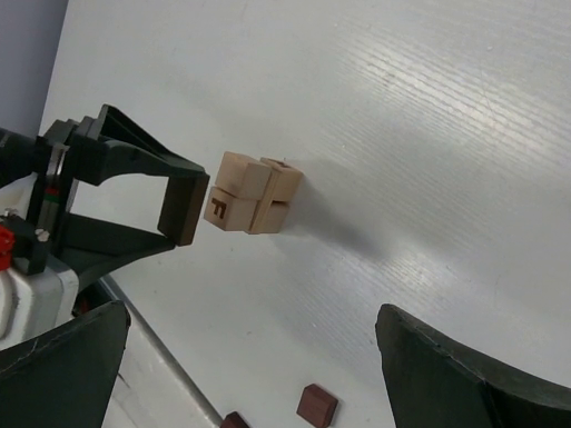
Prompt: Would sliding the red-brown cube seen at 317,404 a little rightward in the image bring it nearer to the plain tan block seen at 228,212?
[A] no [B] yes
Response: A

Prompt: If a laser dot intended for the red-brown cube seen at 317,404 fell on the plain tan block seen at 228,212, would the dot be off to the right or left of where it should be?
[A] right [B] left
Response: B

Prompt: A scanner reads this picture one horizontal line at a time, beginning with the top line. Which of the red-brown cube seen at 317,404 or the plain tan block seen at 228,212 does it reach first?
[A] the red-brown cube [B] the plain tan block
Response: B

